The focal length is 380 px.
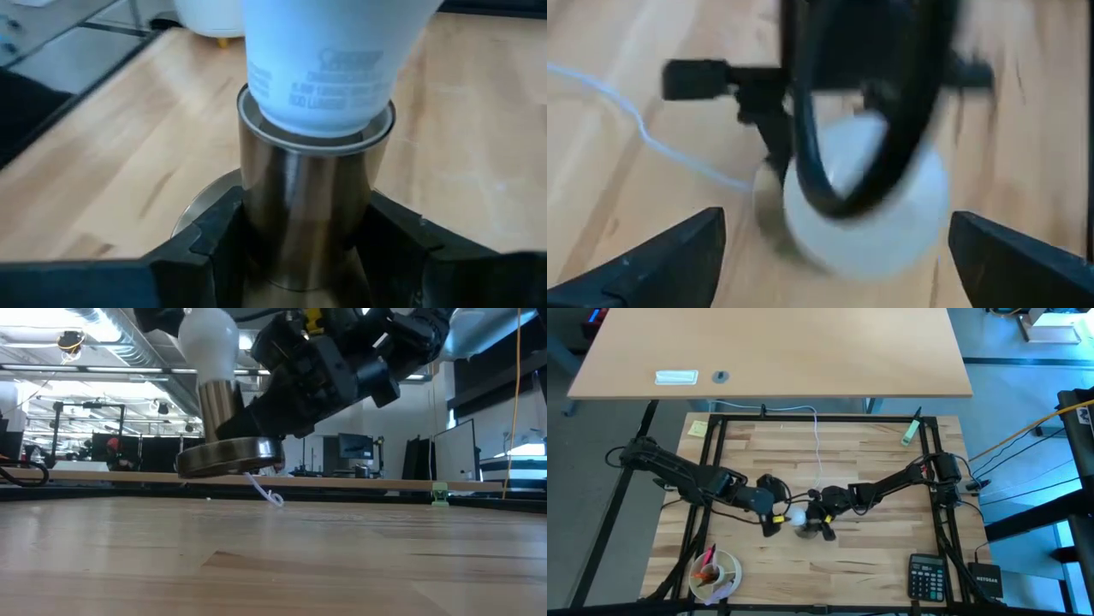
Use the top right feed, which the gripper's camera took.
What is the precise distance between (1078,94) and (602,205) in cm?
47.0

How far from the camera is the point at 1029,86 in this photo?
40.6 centimetres

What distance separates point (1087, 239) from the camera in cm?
35.9

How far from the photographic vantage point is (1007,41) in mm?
421

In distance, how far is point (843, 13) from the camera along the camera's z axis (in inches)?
5.91

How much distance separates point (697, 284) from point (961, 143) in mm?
327

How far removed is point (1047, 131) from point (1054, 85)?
0.191 ft

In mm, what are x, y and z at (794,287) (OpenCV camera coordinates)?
(-21, 104, 292)

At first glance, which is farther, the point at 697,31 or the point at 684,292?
the point at 697,31

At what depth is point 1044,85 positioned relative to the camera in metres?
0.411

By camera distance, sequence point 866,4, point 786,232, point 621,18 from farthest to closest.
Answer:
point 621,18, point 786,232, point 866,4

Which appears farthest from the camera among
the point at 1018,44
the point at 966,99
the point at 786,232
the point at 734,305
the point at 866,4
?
the point at 1018,44

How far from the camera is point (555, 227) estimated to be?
0.883ft

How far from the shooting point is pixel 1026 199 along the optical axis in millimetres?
361

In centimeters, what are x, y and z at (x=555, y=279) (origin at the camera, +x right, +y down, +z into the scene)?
(-19.3, 9.1, 25.8)

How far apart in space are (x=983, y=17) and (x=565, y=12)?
1.378 feet

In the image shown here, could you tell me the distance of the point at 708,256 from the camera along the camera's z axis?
0.300 feet

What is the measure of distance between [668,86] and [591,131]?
15.8 cm

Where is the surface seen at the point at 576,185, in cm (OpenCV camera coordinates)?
(-19.2, 2.5, 28.2)

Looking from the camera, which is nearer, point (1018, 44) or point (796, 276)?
point (796, 276)

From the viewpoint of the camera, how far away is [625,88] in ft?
1.038

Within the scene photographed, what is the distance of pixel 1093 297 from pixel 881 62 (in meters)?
0.118

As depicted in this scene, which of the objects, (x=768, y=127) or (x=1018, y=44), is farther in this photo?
(x=1018, y=44)
